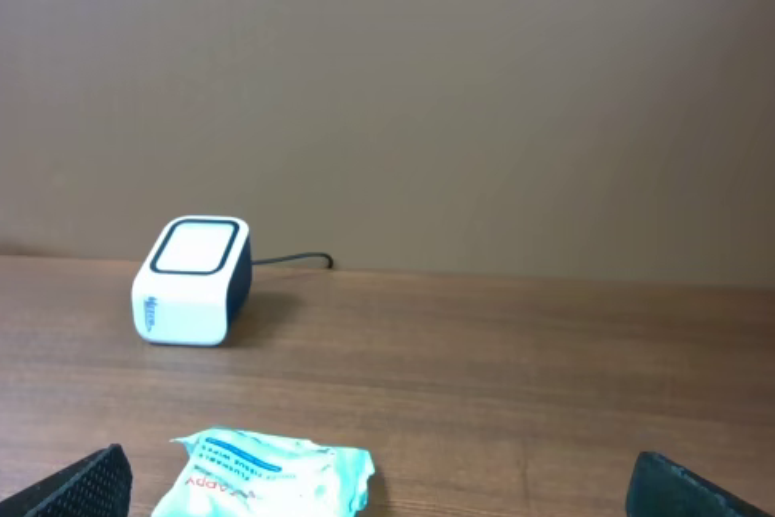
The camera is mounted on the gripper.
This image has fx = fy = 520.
- How far is the fingertip position from the pale teal wipes packet @ [268, 492]?
- 21.7 cm
